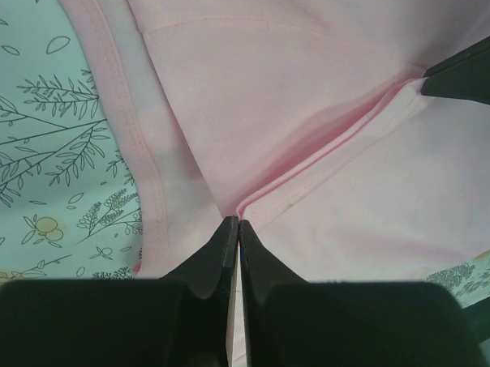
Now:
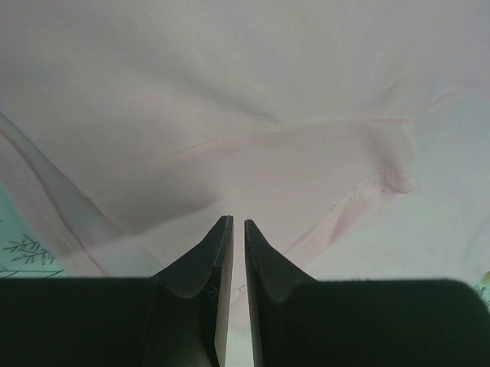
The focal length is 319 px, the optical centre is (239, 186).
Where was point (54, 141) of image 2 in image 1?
out of view
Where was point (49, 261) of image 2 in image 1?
[60, 113]
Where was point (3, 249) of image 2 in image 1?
[17, 87]
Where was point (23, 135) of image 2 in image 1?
out of view
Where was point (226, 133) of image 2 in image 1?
[246, 14]
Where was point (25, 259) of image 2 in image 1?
[37, 105]
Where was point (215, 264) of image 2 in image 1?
on the gripper
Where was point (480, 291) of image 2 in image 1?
[469, 269]
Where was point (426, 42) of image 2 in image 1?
out of view
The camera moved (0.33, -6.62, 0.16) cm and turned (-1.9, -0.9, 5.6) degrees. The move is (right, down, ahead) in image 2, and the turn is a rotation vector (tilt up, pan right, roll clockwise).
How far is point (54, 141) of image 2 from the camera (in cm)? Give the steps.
In image 1: out of view, so can't triangulate
Depth ≈ 12.7 cm
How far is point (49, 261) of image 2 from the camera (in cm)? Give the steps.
In image 1: (60, 113)
Lens distortion: small
With the camera's turn undone = (60, 113) rotated by (1.9, 0.9, -5.6) degrees = (59, 120)
Parallax in y = 120 − 261 = -141 px
Pixels from centre = 120 − 186 = -66 px
Depth = (focal length × move down − pixels from centre × move ahead) / parallax = (319 × (-6.62) − (-66) × 0.16) / (-141) = (-2111.78 − (-10.56)) / (-141) = -2101.22 / (-141) = 14.9 cm
